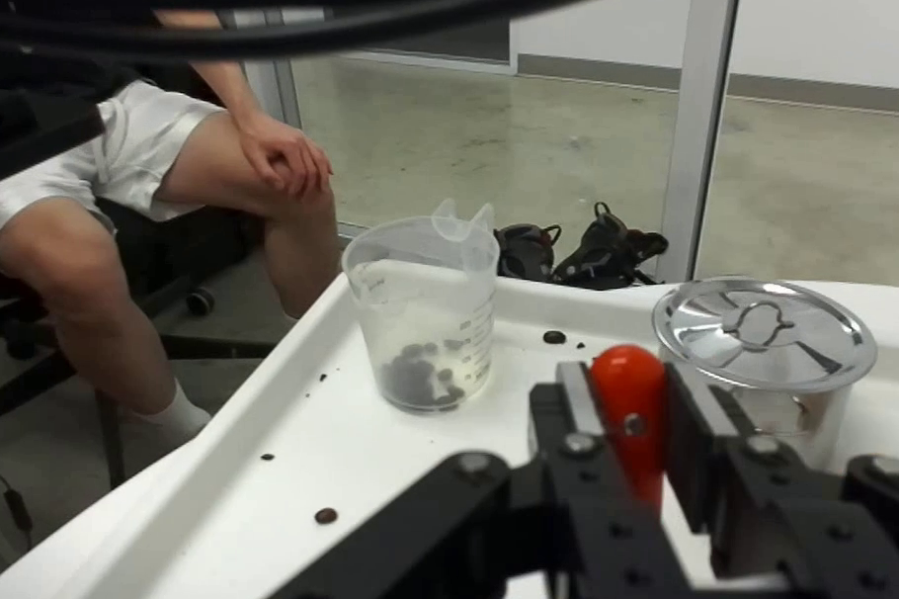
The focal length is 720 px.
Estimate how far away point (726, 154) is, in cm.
255.4
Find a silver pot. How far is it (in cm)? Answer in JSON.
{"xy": [769, 337], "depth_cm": 33.4}
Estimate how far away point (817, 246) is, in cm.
203.4
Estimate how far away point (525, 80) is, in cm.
315.3
